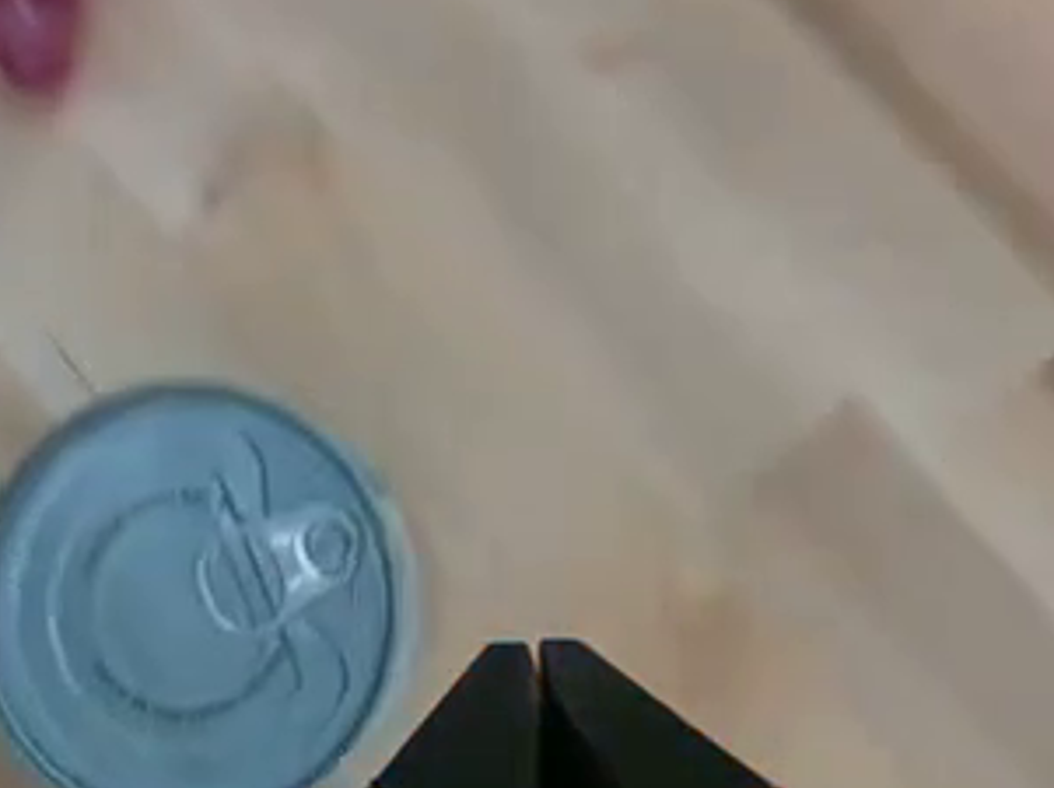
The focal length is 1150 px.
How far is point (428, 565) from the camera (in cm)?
24.2
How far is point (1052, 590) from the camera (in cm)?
22.5
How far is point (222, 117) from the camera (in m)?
0.253
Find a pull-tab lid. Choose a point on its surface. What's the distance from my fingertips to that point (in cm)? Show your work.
Where the fingertips would meet: pixel (555, 702), depth ≈ 10.9 cm
Pull-tab lid: pixel (190, 576), depth ≈ 21.7 cm
Ahead = object depth - fingertip depth = 21.7 - 10.9 = 10.8 cm
Right of the fingertips ≈ -5.9 cm
Down from the fingertips ≈ -0.6 cm
Total distance = sqrt(ahead^2 + right^2 + down^2) = sqrt(10.8^2 + (-5.9)^2 + (-0.6)^2) = 12.3 cm
